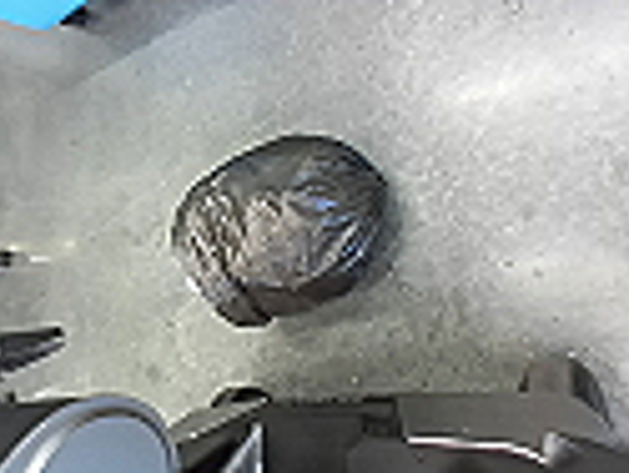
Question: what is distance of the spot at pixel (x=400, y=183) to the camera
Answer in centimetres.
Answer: 75.2

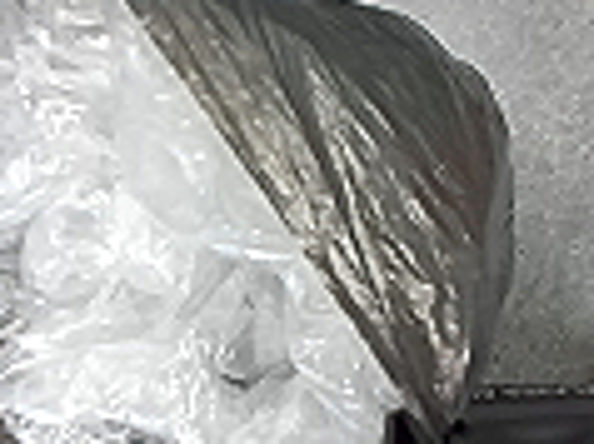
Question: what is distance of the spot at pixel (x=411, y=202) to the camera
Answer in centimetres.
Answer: 12.7

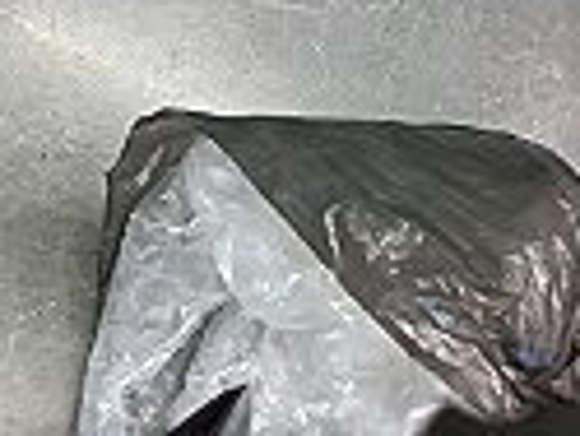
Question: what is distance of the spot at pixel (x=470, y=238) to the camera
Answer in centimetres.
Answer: 13.1

